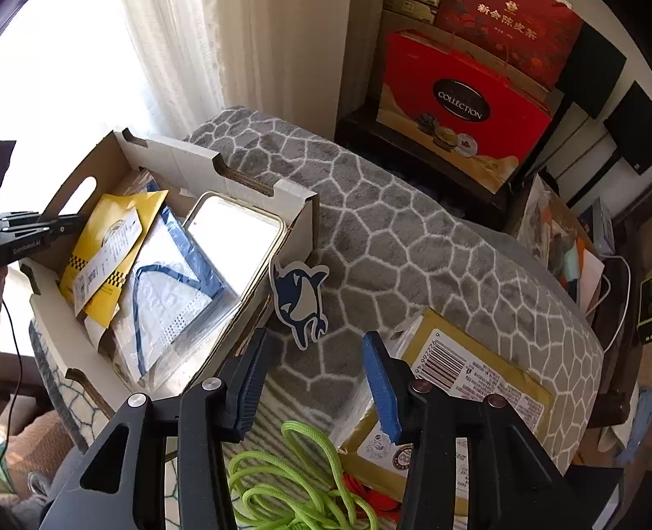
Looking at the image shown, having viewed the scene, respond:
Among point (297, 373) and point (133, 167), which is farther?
point (133, 167)

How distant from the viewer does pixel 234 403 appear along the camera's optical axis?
0.068 metres

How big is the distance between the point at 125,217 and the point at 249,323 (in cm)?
16.4

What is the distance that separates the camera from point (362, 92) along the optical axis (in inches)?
21.90

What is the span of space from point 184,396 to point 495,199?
2.063 ft

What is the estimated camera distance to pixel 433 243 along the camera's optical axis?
8.20 inches

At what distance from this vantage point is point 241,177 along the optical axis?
158mm

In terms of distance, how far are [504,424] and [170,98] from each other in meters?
0.497

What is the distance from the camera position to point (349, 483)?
4.53 inches

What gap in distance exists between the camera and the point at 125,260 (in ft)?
0.532

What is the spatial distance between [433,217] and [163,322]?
0.750 feet

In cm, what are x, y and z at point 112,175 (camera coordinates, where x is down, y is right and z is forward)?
(-10.1, -23.6, 20.4)

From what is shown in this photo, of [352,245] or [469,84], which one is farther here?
[469,84]

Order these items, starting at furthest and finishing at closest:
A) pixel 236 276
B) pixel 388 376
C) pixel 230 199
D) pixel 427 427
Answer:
pixel 230 199, pixel 236 276, pixel 388 376, pixel 427 427

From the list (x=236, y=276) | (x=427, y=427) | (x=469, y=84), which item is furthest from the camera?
(x=469, y=84)

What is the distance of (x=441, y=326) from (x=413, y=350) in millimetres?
22

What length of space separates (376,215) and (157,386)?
0.213 metres

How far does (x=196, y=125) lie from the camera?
35.4 cm

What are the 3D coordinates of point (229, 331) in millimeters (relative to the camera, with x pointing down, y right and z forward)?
(38, -55, 138)

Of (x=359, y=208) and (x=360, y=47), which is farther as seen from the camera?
(x=360, y=47)

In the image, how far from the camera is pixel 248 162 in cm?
23.5

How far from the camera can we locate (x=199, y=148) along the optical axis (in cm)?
15.8

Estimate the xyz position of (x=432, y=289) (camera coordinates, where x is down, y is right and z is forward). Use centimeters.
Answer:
(1.9, 8.4, 19.3)
